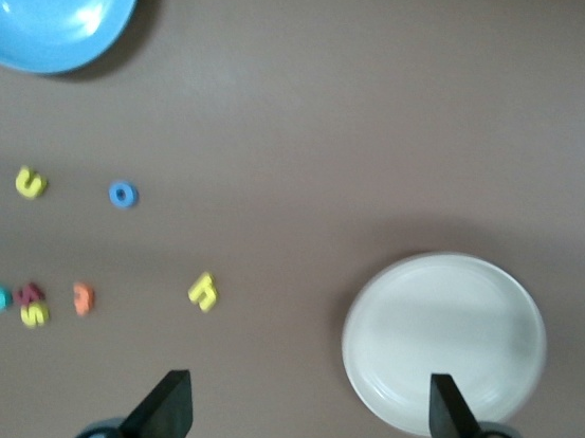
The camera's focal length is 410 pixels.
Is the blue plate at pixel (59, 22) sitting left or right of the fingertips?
left

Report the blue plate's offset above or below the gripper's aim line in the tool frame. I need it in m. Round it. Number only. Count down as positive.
-0.23

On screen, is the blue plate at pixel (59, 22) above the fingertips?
yes

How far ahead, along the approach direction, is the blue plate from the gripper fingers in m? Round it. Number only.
0.25

